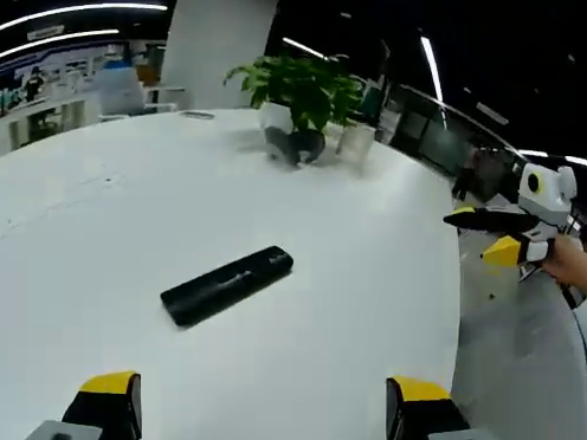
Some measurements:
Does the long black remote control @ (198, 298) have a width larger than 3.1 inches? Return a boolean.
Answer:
False
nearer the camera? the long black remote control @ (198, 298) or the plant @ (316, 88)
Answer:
That's the long black remote control.
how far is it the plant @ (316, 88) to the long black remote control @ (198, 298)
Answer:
About 22.3 inches.
